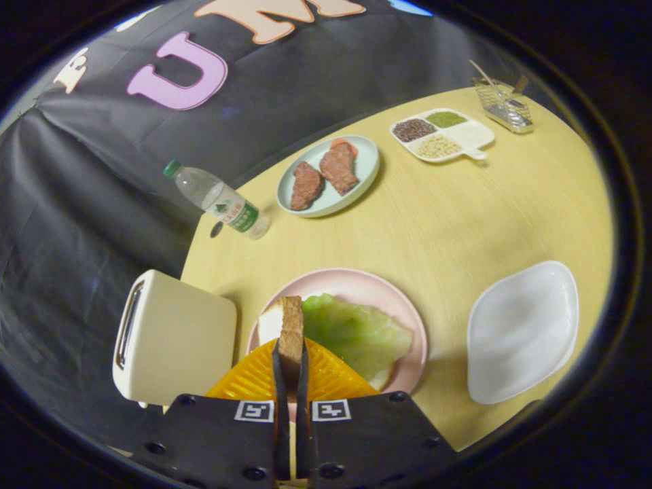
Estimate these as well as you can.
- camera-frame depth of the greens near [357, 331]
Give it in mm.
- About 193 mm
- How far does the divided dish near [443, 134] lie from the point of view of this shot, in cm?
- About 27.9 cm
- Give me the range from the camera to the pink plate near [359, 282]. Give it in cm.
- About 23.9 cm
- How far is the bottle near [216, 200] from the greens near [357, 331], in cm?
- About 30.2 cm
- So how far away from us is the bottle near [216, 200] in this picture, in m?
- About 0.325 m
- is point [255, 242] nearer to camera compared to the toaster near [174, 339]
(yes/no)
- No
